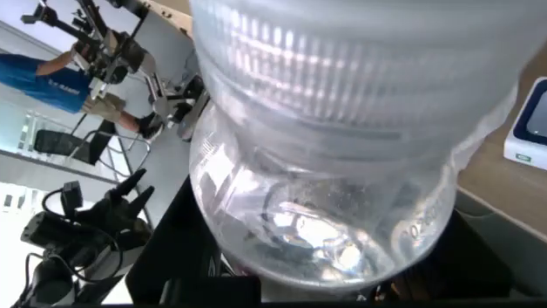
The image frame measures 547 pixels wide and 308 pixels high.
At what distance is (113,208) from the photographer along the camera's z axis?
0.485m

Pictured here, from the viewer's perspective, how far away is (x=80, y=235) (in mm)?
445

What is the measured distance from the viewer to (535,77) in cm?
48.2

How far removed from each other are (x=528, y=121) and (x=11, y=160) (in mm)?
2532

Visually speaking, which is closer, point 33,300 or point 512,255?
point 33,300

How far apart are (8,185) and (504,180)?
251.3cm

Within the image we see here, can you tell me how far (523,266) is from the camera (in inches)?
35.12

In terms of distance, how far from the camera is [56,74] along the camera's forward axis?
6.954ft

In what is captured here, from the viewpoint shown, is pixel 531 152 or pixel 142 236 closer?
pixel 531 152

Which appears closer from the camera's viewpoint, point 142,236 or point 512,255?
point 142,236

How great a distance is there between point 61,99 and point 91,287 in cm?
235.8

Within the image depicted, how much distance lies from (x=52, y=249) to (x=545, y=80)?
2.670ft

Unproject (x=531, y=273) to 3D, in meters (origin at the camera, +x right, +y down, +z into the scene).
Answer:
(0.801, 0.371, 0.873)

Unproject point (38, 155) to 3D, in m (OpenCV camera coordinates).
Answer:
(-1.781, 0.014, 2.113)

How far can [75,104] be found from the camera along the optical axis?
2.305 meters

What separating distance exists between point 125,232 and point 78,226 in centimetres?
7.2

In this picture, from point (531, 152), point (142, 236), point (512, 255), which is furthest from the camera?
point (512, 255)

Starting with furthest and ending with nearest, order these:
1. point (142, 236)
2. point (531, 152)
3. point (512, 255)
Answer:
1. point (512, 255)
2. point (142, 236)
3. point (531, 152)

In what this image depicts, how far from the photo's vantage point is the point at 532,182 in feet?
1.449

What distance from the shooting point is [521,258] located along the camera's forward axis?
0.900 meters

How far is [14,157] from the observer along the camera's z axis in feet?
6.017

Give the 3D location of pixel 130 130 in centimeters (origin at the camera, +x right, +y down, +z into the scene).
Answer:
(-134.2, -22.1, 263.4)

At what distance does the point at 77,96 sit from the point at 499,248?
9.222 ft
